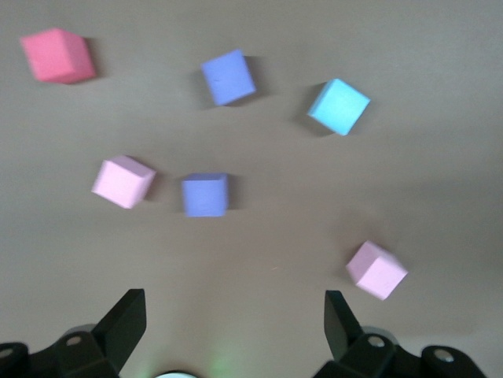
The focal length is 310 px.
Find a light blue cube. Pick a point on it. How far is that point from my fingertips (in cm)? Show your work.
Where the fingertips would meet: pixel (234, 307), depth: about 16.4 cm
Light blue cube: pixel (339, 105), depth: about 44.1 cm
Forward = object depth - fingertip depth = 44.1 - 16.4 = 27.7 cm
Right of the fingertips: about 13.5 cm
Down from the fingertips: about -18.8 cm
Straight-line distance = sqrt(forward^2 + right^2 + down^2) = sqrt(27.7^2 + 13.5^2 + (-18.8)^2) = 36.1 cm
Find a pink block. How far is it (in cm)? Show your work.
Position in the image: (56, 53)
Edge pixels: (30, 65), (86, 48)
Apparent size = sqrt((86 - 30)^2 + (65 - 48)^2) = 59 px
Actual size: about 8.3 cm
Distance from the camera = focal length * actual size / apparent size = 310 * 8.3 / 59 = 43.6 cm
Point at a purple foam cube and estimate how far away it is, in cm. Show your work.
Position in the image: (122, 183)
Edge pixels: (112, 202), (133, 160)
Apparent size = sqrt((133 - 112)^2 + (202 - 160)^2) = 47 px
Actual size: about 8.0 cm
Distance from the camera = focal length * actual size / apparent size = 310 * 8.0 / 47 = 52.8 cm
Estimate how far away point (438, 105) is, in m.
0.493
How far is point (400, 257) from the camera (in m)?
0.568
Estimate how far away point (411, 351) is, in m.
0.623
